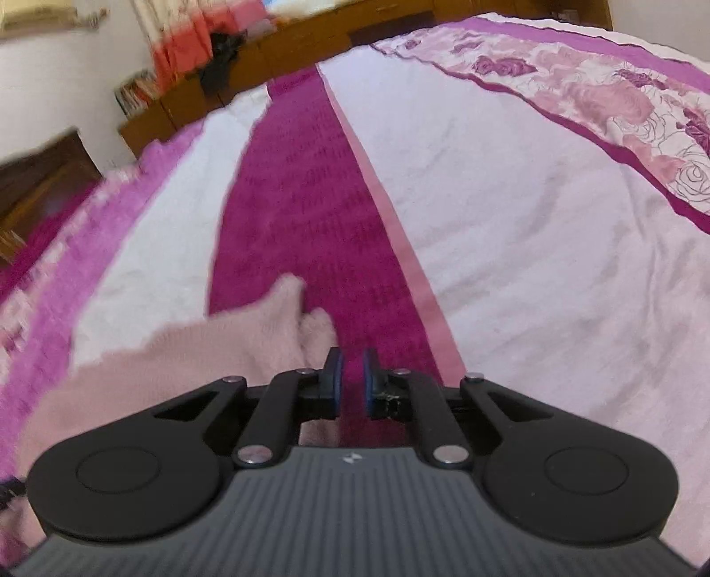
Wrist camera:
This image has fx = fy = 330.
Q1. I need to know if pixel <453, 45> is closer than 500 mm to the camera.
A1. No.

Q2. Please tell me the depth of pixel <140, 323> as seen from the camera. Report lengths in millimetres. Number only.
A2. 317

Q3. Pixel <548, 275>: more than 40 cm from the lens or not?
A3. No.

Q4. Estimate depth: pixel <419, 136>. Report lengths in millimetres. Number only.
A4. 348

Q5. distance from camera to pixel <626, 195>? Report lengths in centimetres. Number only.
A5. 18.4

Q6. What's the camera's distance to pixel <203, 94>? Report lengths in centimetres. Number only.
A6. 179.3

